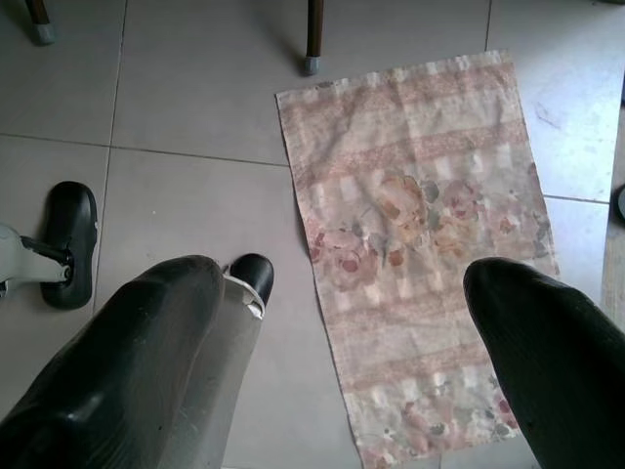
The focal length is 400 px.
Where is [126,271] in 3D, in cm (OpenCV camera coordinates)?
(-29.4, 7.0, 62.2)

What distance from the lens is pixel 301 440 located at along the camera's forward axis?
632 mm

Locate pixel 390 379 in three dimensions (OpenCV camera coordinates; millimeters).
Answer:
(127, 248, 637)

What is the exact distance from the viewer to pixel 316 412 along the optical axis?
24.92 inches

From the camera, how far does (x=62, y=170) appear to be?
0.62m

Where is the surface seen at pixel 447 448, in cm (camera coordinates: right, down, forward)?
(22.4, 36.5, 64.1)

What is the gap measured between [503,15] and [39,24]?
28.59 inches

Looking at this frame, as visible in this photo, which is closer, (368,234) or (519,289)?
(519,289)

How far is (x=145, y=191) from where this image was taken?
0.62 metres

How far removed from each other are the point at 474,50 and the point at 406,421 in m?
0.62

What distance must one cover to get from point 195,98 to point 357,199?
0.30 m

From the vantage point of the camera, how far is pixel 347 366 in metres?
0.63

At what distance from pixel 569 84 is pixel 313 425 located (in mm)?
704

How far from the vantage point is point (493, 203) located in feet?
2.11

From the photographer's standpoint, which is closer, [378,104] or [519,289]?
[519,289]

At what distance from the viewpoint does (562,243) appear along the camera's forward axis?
0.65 meters

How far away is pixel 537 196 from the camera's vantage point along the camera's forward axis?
649 mm

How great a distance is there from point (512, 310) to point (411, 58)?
64.1 centimetres

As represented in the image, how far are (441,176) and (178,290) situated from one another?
2.029 ft

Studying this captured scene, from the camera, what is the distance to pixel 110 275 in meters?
0.62
